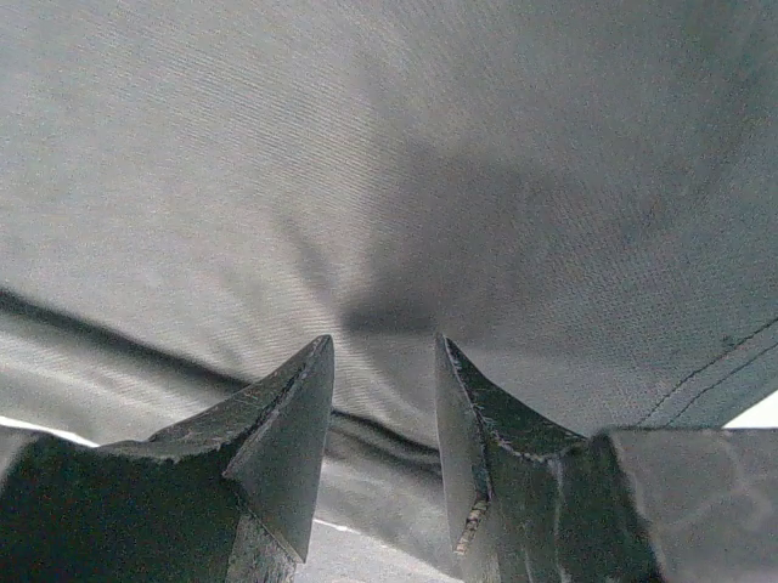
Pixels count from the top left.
- the black fabric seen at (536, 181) depth from viewpoint (cm): 11
- end effector lateral offset to the black fabric (cm): 4 to the right
